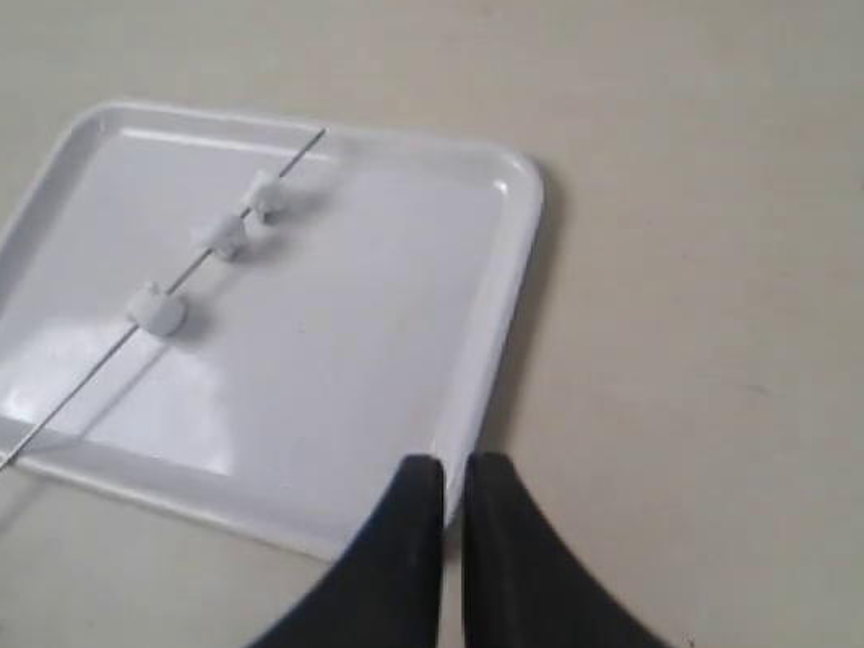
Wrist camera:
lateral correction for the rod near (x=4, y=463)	left
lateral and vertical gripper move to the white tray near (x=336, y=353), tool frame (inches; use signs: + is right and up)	[-1.9, -2.7]
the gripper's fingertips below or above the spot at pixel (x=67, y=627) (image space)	above
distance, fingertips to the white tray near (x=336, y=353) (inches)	9.0
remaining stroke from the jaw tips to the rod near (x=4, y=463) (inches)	7.8
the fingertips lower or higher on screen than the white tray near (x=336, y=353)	lower
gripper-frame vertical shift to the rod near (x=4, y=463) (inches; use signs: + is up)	-4.4
